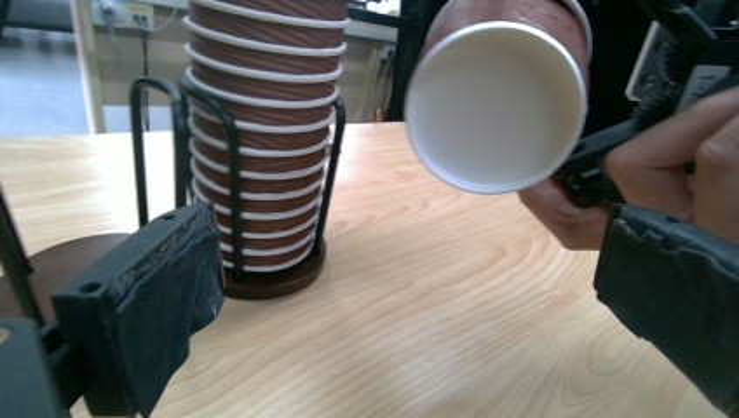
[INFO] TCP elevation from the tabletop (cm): 13.1
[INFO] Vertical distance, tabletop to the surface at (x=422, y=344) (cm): 0.0
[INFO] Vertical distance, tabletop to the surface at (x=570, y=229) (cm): 10.8
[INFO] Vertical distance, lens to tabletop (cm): 19.0
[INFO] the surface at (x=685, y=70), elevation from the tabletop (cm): 19.2
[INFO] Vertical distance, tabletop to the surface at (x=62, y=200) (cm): 0.0
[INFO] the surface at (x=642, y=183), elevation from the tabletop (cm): 14.6
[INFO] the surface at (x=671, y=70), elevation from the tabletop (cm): 19.1
